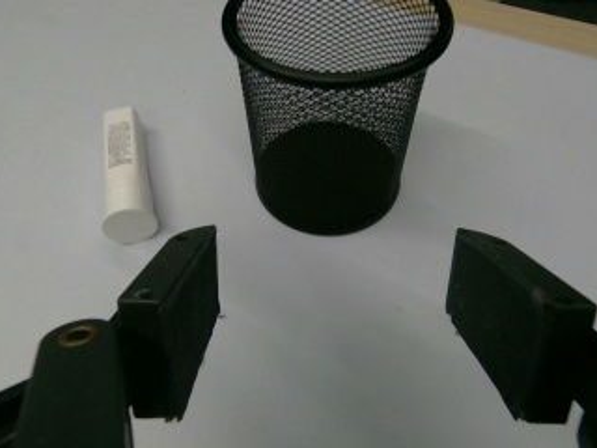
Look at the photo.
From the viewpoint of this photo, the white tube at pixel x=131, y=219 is 20.4 cm away.
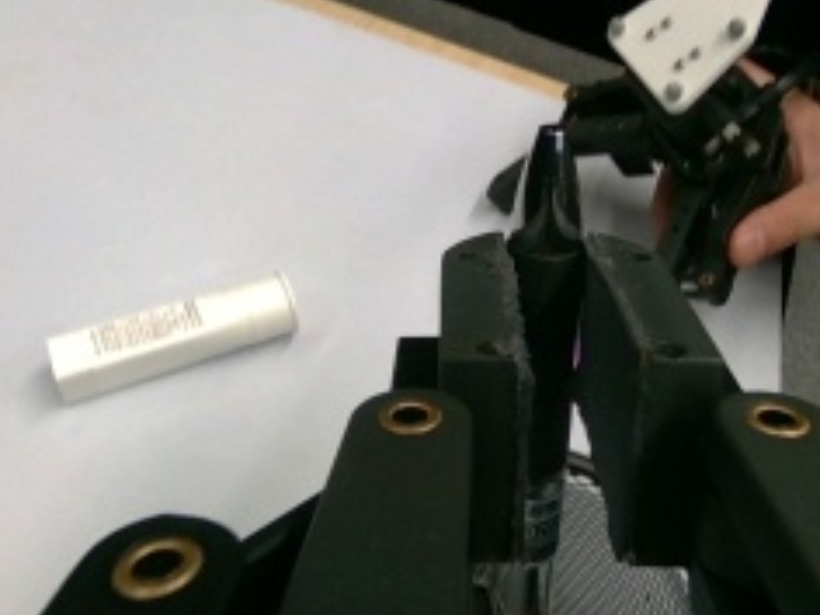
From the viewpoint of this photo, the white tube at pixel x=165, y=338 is 28.0 cm away.
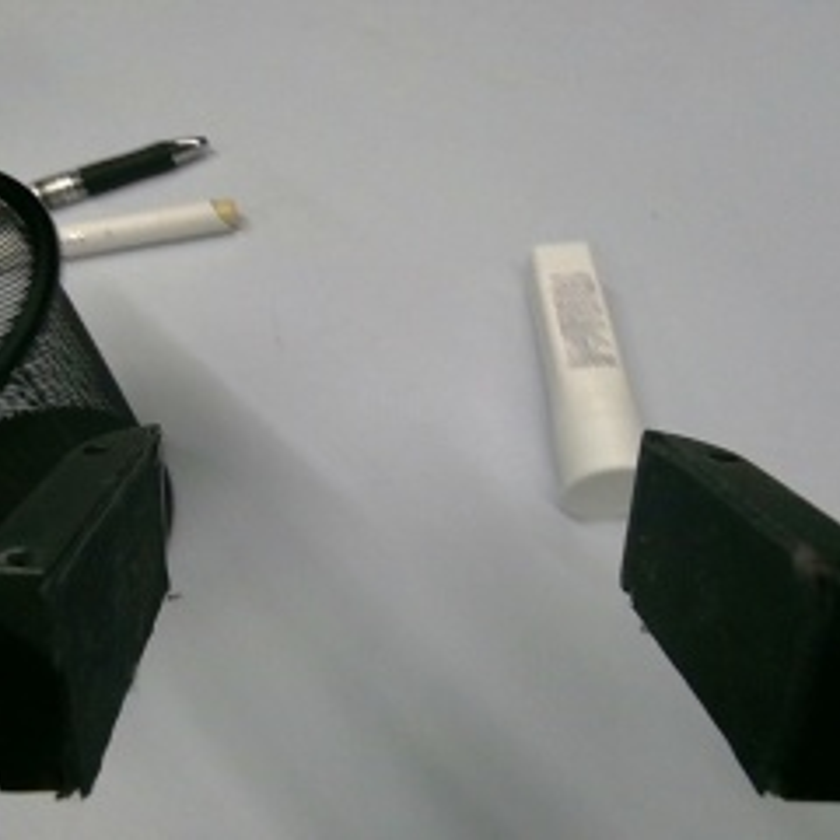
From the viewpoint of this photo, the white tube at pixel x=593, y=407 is 20.4 cm away.
